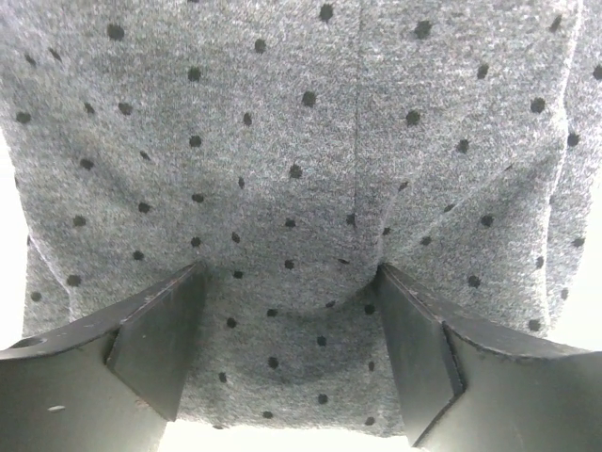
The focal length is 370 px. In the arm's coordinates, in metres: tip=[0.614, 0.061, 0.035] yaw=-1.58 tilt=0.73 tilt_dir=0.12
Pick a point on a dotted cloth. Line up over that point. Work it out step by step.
Dotted cloth: at (295, 145)
Where the gripper would land: (289, 271)
Error right in the image ≈ 0.007 m
Error up in the image ≈ 0.048 m
Image right, in the arm's axes = (cos(yaw), sin(yaw)) = (cos(-1.58), sin(-1.58)) = (-0.009, -1.000)
Image up, in the arm's axes = (-sin(yaw), cos(yaw)) = (1.000, -0.009)
Move = error right * image right + error up * image up = 0.007 * (-0.009, -1.000) + 0.048 * (1.000, -0.009) = (0.048, -0.007) m
Target = tip + move = (0.614, 0.061) + (0.048, -0.007) = (0.662, 0.054) m
Distance to move = sqrt(0.048^2 + (-0.007)^2) = 0.049 m
Lined up before the move (within 0.02 m)? 0.049 >= 0.02, so no
